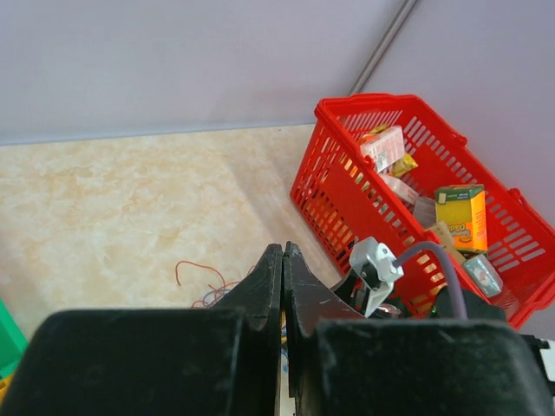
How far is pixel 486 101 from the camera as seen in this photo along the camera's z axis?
69.8 centimetres

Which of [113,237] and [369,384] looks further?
[113,237]

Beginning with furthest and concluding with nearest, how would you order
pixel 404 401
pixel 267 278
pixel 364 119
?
pixel 364 119
pixel 267 278
pixel 404 401

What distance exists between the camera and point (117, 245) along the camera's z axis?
545mm

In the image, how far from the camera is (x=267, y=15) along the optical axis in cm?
64.1

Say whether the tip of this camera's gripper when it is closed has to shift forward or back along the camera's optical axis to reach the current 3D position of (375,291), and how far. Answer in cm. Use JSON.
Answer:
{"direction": "forward", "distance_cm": 19.6}

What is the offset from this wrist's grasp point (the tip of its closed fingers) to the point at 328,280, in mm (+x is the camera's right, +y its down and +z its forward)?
(89, 121, 511)

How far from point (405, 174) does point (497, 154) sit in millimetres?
190

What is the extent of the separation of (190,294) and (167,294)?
35 mm

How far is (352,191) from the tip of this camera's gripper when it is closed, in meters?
0.444

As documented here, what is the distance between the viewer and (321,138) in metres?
0.601

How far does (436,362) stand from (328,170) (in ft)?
1.974

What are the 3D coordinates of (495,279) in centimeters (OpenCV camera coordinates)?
(38.6, 12.8, 60.6)

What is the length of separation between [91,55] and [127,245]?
31.4cm

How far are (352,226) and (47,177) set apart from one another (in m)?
0.532

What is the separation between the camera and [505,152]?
2.252 ft

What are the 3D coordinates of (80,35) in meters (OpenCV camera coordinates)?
(-0.309, -0.264, 0.512)

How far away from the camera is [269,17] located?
0.647 meters

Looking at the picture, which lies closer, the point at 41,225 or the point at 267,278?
the point at 267,278

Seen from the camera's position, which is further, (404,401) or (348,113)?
(348,113)

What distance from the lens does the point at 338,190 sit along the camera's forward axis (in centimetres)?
60.3

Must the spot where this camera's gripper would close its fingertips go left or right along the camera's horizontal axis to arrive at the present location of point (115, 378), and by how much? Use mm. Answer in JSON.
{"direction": "left", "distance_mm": 16}

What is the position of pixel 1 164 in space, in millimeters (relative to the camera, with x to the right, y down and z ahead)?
(-464, -73, 554)

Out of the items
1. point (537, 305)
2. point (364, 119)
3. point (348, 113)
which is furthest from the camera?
point (364, 119)

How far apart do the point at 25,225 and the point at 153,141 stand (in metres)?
0.286

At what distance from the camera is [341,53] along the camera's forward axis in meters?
0.823

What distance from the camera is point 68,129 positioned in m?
0.629
